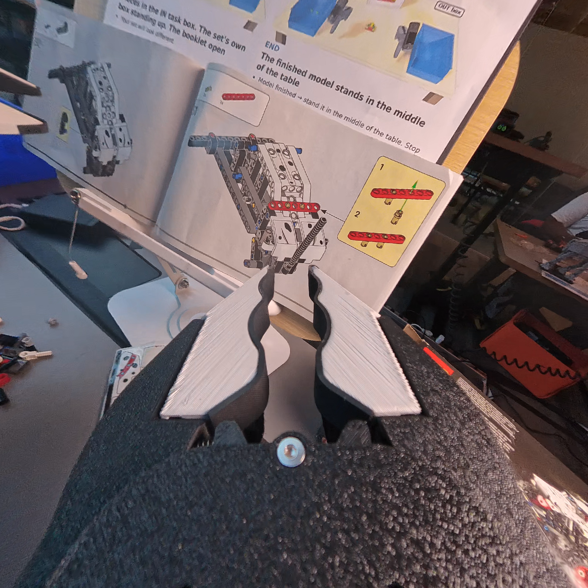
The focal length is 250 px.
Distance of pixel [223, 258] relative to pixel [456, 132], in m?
Estimated: 0.168 m.
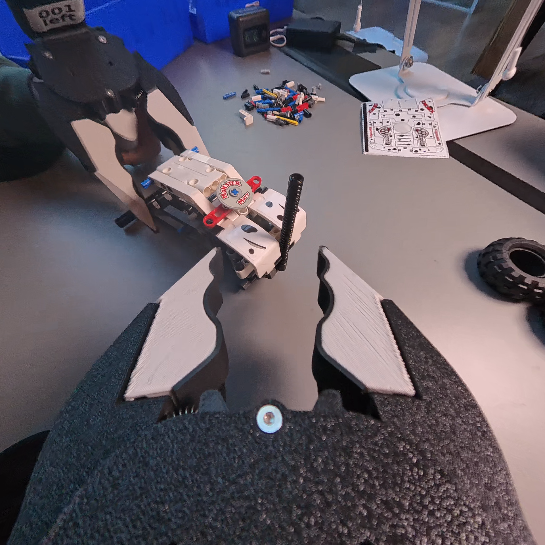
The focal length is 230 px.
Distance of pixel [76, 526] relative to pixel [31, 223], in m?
Estimated: 0.345 m.
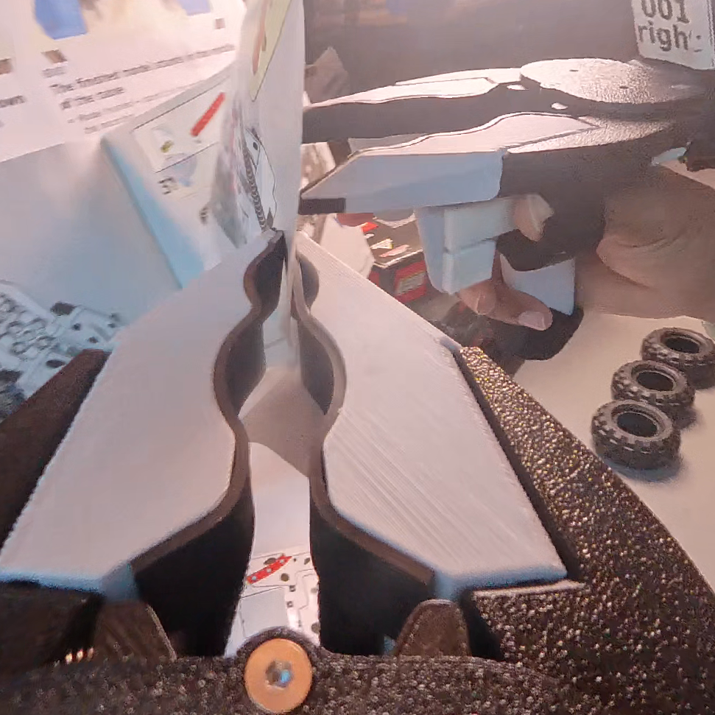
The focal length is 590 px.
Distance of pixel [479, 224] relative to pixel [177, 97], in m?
Estimated: 0.151 m.
